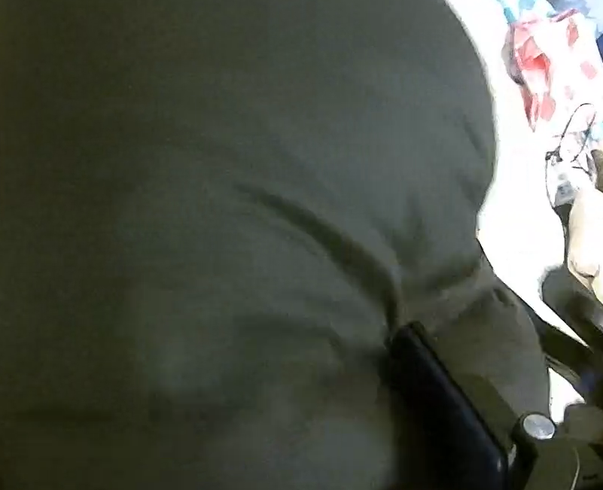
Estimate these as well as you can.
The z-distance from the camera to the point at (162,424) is 7 cm.
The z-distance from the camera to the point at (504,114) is 77 cm.
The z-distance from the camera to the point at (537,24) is 88 cm.
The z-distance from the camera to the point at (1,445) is 7 cm.
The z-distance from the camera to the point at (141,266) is 7 cm.
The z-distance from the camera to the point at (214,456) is 7 cm.
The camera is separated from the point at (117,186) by 7 cm.
